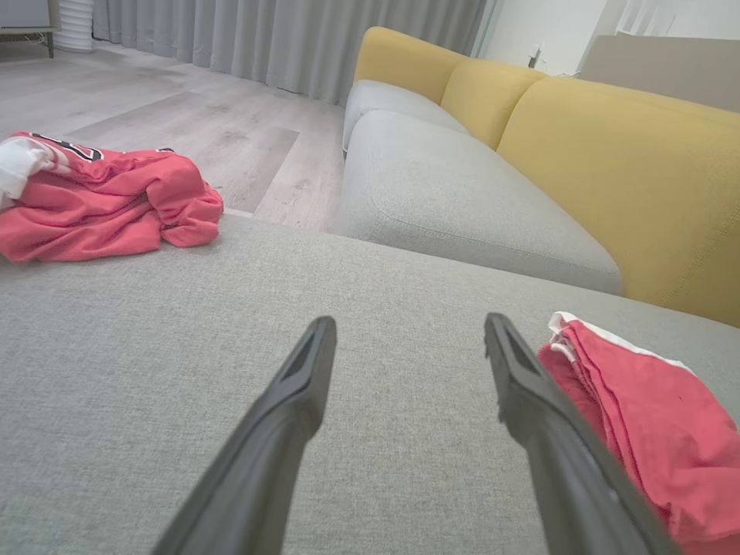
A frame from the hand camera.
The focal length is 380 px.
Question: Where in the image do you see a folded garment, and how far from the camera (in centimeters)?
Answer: (667, 431), 19.6cm

